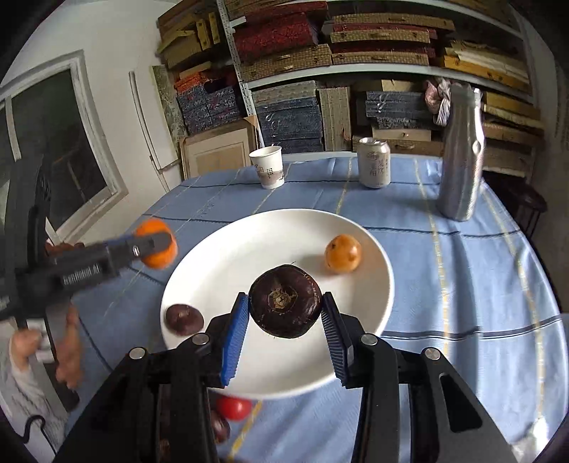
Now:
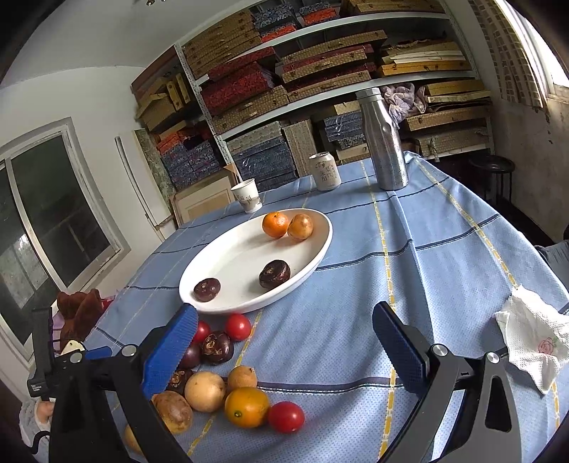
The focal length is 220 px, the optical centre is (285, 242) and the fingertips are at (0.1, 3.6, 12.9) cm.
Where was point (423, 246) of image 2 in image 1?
[485, 334]
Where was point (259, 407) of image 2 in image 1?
out of view
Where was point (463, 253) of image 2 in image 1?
[518, 356]
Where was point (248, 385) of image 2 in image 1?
out of view
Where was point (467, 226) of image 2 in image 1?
[528, 318]
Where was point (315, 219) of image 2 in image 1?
[365, 250]
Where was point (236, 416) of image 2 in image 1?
out of view
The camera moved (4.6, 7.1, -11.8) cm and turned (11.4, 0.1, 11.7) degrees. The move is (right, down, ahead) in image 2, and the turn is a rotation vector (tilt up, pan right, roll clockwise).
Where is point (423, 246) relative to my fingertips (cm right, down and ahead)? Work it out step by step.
Match in image 1: (485, 334)
Lens distortion: too large to triangulate
Depth ≈ 23.9 cm
Right of the camera ≈ 17.3 cm
Down from the camera ≈ 0.5 cm
From the fingertips = (right, down, depth) - fingertips = (17.3, 0.5, 23.9) - (0.1, 3.6, 12.9) = (17.2, -3.1, 11.0) cm
Is that point where the fingertips would close? no
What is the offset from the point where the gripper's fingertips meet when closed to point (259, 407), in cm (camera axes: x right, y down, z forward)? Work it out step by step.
Match in image 1: out of view, so can't triangulate
Depth ≈ 12.7 cm
Right of the camera ≈ -2.0 cm
Down from the camera ≈ 12.1 cm
From the fingertips = (right, down, depth) - fingertips = (-2.0, 12.1, 12.7) - (0.1, 3.6, 12.9) = (-2.1, 8.5, -0.2) cm
Is that point where the fingertips would close? no
